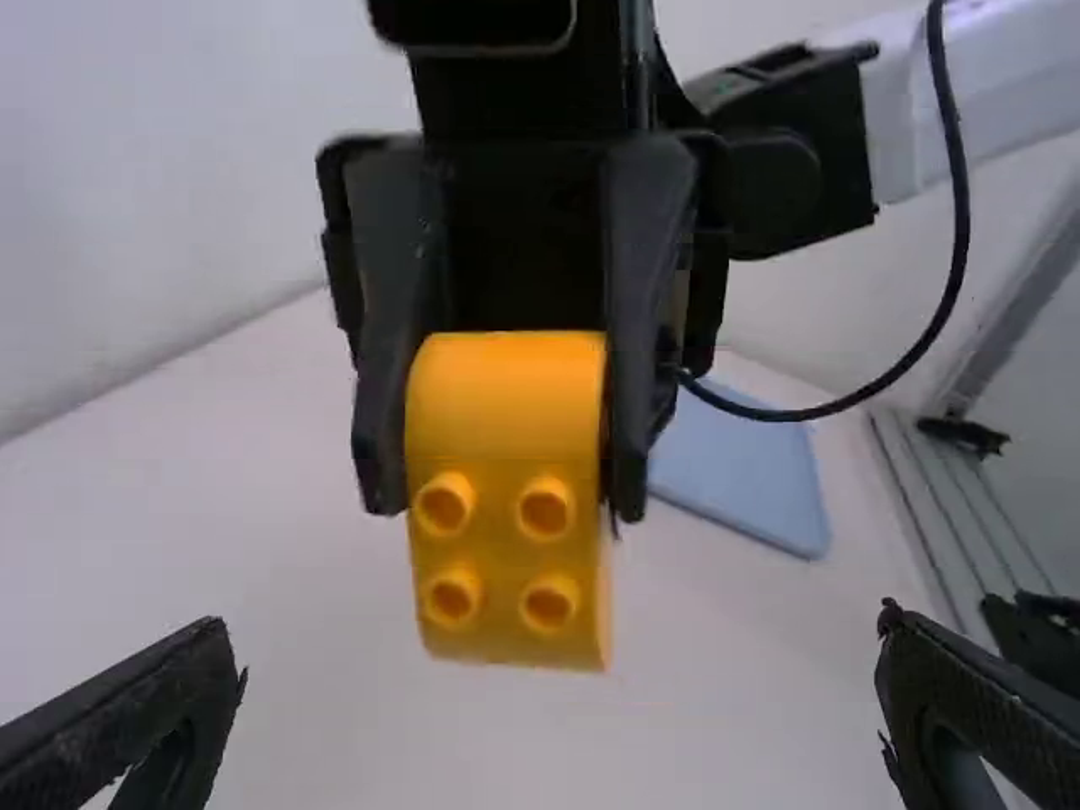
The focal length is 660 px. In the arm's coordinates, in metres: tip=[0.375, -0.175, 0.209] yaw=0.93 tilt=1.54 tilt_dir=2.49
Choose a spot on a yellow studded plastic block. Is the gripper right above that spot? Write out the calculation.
Yellow studded plastic block: at (508, 540)
Spot straight below the gripper: below the picture
Offset right in the picture ≈ -0.009 m
Offset up in the picture ≈ 0.012 m
Picture right, in the arm's axes = (cos(yaw), sin(yaw)) = (cos(0.93), sin(0.93)) = (0.598, 0.802)
Picture up, in the arm's axes = (-sin(yaw), cos(yaw)) = (-0.802, 0.598)
Move = offset right × picture right + offset up × picture up = -0.009 × (0.598, 0.802) + 0.012 × (-0.802, 0.598) = (-0.015, 0.000) m
New position = tip + move = (0.375, -0.175) + (-0.015, 0.000) = (0.360, -0.175) m
Length of the move = √((-0.015)² + 0.000²) = 0.015 m
Lined up (within 0.02 m)? 0.015 < 0.02, so yes
